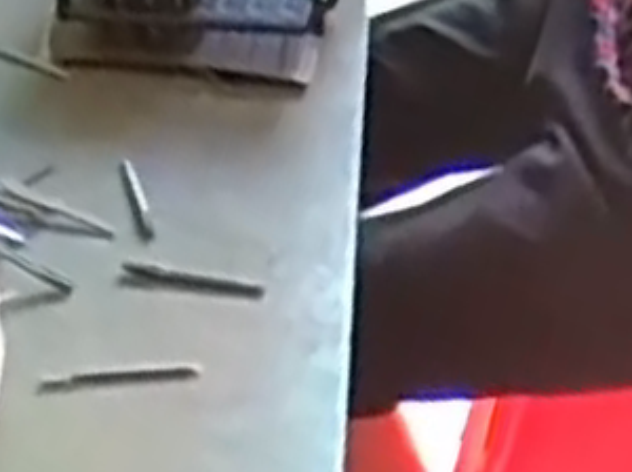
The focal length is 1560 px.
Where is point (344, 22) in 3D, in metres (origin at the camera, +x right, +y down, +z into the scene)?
(0.018, -0.137, 0.997)

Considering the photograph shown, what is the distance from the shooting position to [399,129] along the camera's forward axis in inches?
45.89

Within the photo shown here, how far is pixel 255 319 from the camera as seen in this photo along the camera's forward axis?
0.726 m

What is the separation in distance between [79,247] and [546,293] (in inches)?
12.64

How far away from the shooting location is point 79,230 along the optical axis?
0.765m

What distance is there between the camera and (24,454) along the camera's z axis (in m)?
0.632

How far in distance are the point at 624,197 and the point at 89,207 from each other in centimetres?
32.6

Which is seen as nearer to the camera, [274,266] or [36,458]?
[36,458]

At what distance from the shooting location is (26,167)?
799mm

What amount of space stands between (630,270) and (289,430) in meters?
0.323

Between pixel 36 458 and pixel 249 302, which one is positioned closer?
pixel 36 458

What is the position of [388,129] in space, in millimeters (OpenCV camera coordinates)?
(54, -80, 1168)

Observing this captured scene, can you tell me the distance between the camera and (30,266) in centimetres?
73.1

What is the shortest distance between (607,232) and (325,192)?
0.183m

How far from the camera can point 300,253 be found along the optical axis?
0.771 m

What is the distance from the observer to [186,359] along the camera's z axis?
68.9 centimetres

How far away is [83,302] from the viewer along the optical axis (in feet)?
2.371

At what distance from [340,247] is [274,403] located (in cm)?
12.8

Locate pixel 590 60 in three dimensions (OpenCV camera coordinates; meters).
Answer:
(0.185, -0.119, 1.060)

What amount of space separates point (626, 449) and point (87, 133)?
1.259 ft
